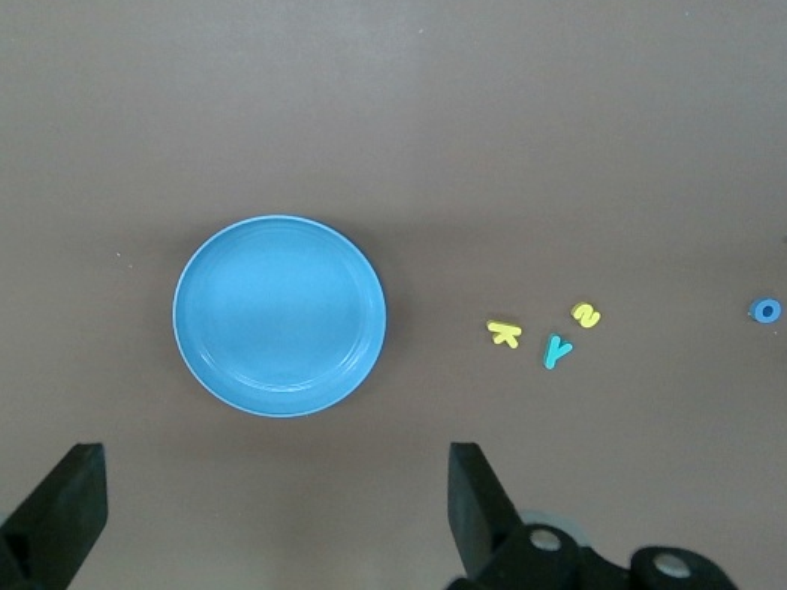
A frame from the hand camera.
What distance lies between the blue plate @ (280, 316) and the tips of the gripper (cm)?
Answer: 40.0
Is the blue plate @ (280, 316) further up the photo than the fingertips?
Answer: yes
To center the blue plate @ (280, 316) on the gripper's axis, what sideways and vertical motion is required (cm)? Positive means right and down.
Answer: (-2.5, 5.0)
